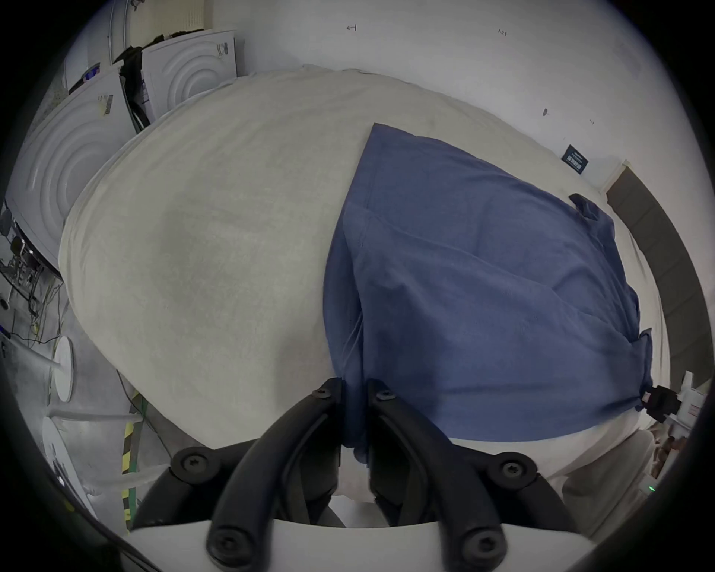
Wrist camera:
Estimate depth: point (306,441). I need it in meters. I'd say 0.058 meters.
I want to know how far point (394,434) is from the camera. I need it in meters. 0.063 meters.
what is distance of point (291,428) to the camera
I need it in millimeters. Close to 62 millimeters.
